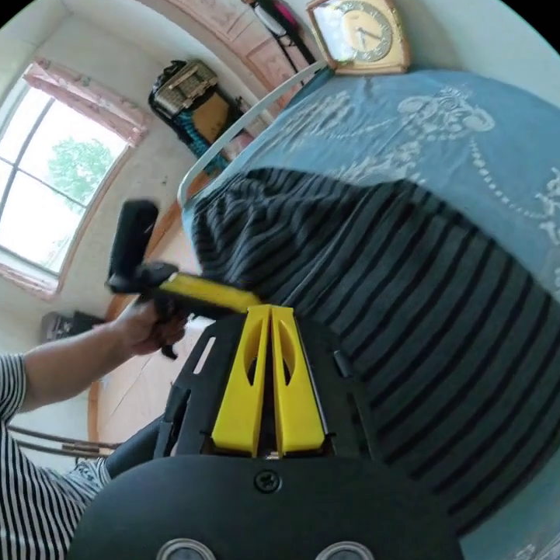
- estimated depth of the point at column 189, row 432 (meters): 0.05
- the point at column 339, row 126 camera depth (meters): 0.55
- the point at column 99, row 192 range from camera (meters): 2.28
